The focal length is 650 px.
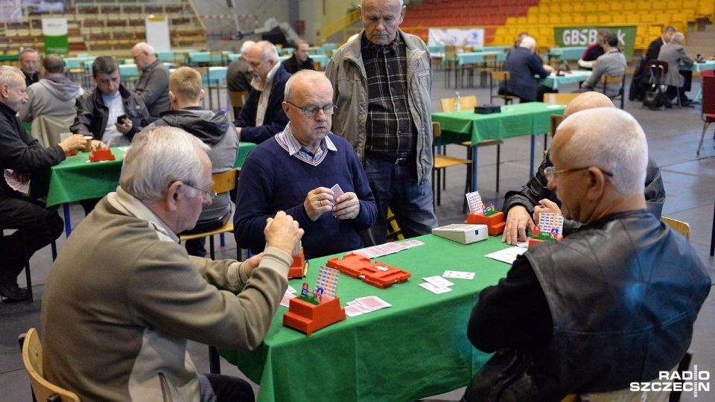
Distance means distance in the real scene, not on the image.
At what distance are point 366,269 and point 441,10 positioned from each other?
24.1m

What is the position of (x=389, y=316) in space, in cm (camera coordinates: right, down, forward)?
(9, 32, 177)

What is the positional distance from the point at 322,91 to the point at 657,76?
10078 mm

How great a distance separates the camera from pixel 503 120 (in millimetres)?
5973

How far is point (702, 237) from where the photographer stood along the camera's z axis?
4.74 m

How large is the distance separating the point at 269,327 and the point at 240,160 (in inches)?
123

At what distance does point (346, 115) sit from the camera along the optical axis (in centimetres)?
335

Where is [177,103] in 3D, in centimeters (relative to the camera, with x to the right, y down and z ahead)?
(-107, -58, 386)

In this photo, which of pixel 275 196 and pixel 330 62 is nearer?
pixel 275 196

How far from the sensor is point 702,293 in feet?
4.87

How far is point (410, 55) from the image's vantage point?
3.33 m

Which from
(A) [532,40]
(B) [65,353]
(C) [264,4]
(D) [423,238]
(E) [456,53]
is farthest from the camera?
(C) [264,4]

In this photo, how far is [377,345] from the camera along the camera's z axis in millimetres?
1771

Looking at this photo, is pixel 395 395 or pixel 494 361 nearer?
pixel 494 361

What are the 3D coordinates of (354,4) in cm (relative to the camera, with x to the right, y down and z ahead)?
(-10, -771, 2539)

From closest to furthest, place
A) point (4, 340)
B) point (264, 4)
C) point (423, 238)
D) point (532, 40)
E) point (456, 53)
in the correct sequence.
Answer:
1. point (423, 238)
2. point (4, 340)
3. point (532, 40)
4. point (456, 53)
5. point (264, 4)

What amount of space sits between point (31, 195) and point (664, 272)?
3.73 metres

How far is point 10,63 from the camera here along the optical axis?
51.1 ft

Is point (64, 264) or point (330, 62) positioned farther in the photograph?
point (330, 62)

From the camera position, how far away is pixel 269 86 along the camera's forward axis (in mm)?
4434

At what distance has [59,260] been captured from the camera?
149 cm

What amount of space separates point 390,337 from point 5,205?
9.26 feet

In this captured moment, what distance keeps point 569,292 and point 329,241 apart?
4.39ft
